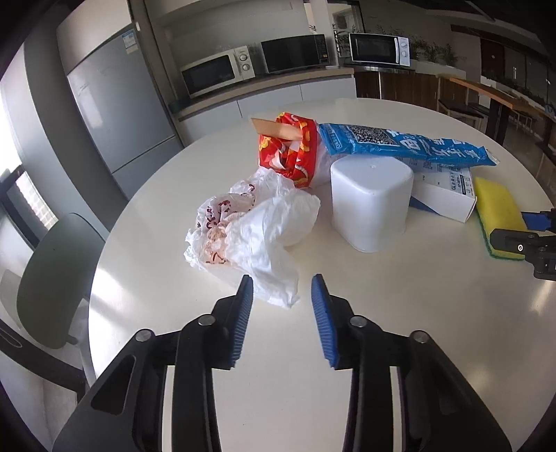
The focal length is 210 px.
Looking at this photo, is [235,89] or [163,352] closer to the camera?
[163,352]

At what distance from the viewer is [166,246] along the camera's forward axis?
227 mm

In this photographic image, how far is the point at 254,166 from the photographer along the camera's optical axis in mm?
309

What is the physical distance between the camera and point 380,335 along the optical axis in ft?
0.212

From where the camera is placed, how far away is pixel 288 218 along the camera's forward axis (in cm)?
13.5

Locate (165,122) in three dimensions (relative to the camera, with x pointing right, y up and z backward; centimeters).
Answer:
(-64.7, 60.6, -96.8)

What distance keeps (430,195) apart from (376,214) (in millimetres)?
79

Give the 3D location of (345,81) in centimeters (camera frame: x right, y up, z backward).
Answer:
(41.7, 95.5, -108.2)

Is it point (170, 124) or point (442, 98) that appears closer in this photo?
point (170, 124)

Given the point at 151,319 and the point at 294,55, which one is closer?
the point at 151,319

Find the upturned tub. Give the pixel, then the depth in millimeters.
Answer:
[371,204], 136 millimeters

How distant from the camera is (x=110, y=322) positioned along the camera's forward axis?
163 millimetres

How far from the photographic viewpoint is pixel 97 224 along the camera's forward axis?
3.285ft

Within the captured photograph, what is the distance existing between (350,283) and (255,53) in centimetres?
154.2

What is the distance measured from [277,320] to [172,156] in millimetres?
1271

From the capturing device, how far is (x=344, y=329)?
2.87 inches

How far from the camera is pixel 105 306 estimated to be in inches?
7.04

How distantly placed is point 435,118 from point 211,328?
549mm
